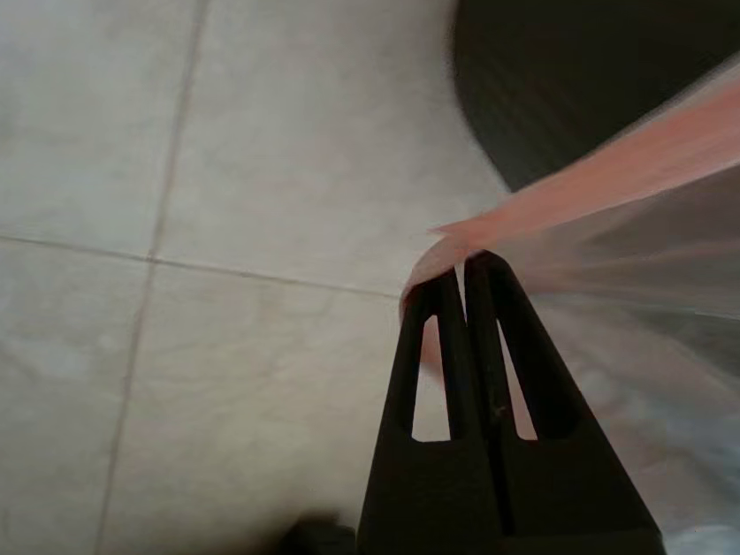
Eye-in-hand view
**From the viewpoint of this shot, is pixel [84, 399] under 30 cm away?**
no

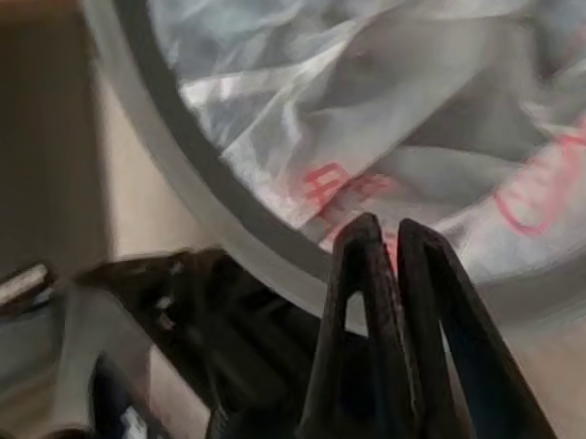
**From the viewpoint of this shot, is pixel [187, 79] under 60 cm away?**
yes

